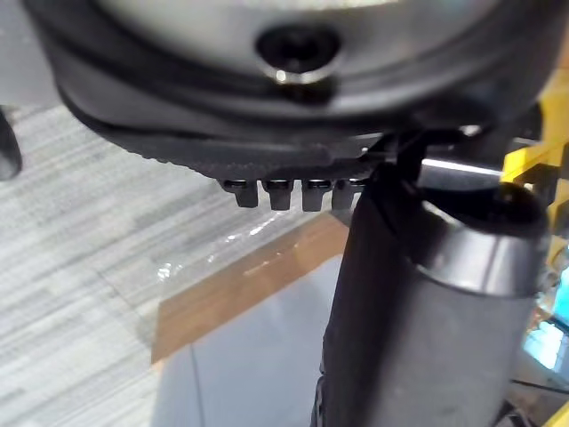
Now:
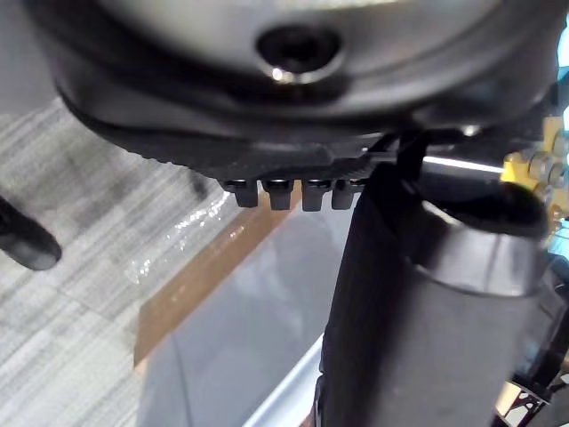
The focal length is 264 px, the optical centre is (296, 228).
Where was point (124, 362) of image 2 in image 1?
[130, 345]
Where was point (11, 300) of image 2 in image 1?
[59, 272]
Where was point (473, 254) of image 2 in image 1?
moved
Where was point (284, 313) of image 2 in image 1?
[299, 365]
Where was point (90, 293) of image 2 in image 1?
[124, 282]
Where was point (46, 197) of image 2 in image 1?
[118, 199]
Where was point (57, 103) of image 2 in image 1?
hidden
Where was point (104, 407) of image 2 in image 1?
[100, 377]
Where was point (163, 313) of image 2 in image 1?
[183, 317]
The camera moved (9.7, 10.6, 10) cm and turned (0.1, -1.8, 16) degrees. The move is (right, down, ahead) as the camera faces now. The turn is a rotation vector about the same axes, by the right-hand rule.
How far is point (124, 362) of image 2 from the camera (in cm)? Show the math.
Same point in image 1: (130, 345)
Lens distortion: small
With the camera's turn undone = (130, 345) rotated by (-0.1, 1.8, -16) degrees = (179, 383)
Disparity in x = 179 - 124 = 55 px
Pixels from centre = 179 - 296 = -117 px
Depth = (focal length * move right - pixels from centre * move ahead) / disparity = (264 * 9.7 - (-117) * 10) / 55 = (2560.8 - (-1170)) / 55 = 3730.8 / 55 = 67.8 cm
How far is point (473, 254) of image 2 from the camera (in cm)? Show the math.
Same point in image 1: it moved, so can't triangulate
Depth by eye: about 4.3 cm
